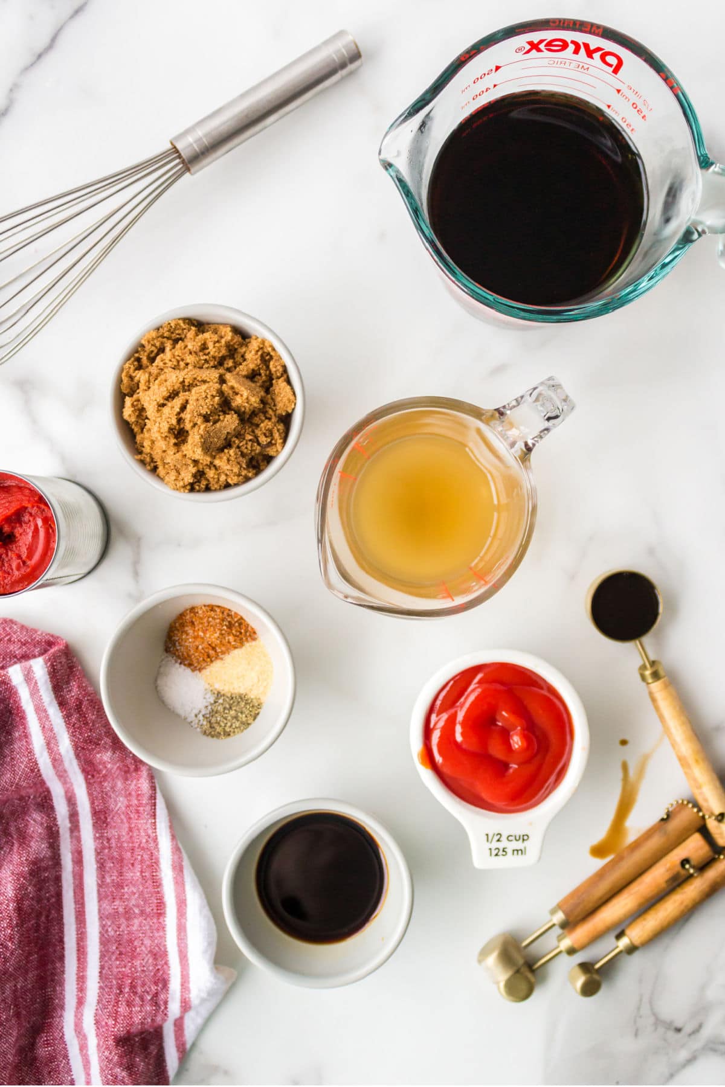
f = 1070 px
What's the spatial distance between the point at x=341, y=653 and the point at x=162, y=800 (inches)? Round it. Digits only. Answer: 4
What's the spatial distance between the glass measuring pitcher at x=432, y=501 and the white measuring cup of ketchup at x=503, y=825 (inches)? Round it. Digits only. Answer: 6
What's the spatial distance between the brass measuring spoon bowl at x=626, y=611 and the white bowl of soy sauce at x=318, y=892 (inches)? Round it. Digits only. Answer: 8
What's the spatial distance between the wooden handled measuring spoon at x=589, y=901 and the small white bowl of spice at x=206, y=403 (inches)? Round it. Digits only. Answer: 11
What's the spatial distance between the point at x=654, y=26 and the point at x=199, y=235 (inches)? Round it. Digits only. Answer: 9
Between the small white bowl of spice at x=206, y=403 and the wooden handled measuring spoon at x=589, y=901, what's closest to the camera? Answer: small white bowl of spice
